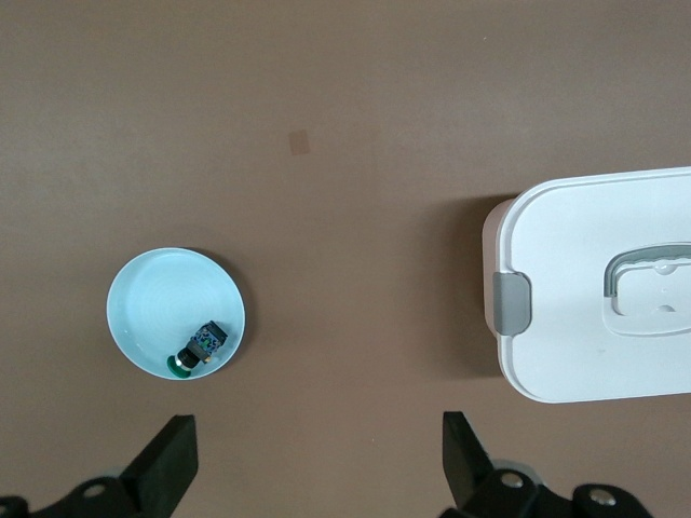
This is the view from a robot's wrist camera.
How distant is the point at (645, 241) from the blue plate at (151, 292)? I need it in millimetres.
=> 592mm
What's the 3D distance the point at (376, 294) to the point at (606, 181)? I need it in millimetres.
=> 300mm
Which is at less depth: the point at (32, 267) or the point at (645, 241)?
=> the point at (645, 241)
